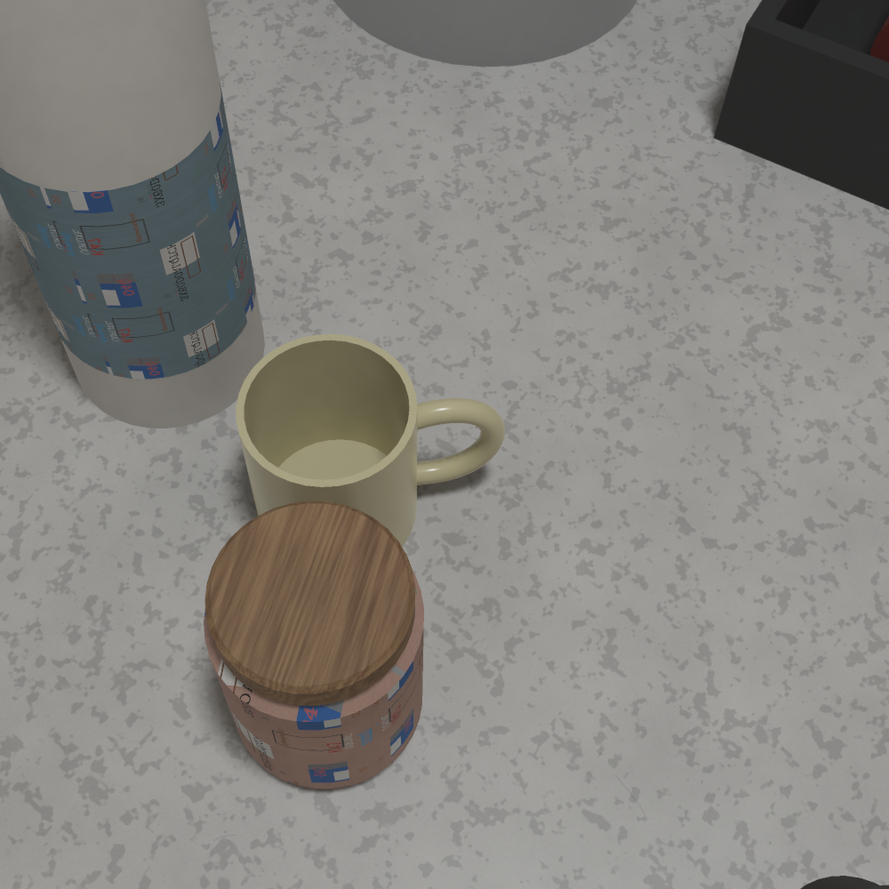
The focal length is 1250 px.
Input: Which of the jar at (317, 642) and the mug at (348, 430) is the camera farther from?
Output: The mug.
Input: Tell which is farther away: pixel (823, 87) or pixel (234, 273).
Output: The farther one is pixel (823, 87).
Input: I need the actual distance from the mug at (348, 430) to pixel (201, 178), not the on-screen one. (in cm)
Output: Around 14.0 centimeters, point to point.
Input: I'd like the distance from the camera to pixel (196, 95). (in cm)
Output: It's roughly 42.4 centimeters from the lens.
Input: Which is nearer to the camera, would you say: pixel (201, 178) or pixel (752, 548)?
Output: Pixel (201, 178).
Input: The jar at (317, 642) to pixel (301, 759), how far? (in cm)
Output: Looks like 6.7 centimeters.
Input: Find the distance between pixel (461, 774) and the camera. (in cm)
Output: Approximately 48.4 centimeters.
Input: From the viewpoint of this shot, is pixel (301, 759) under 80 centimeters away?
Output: Yep
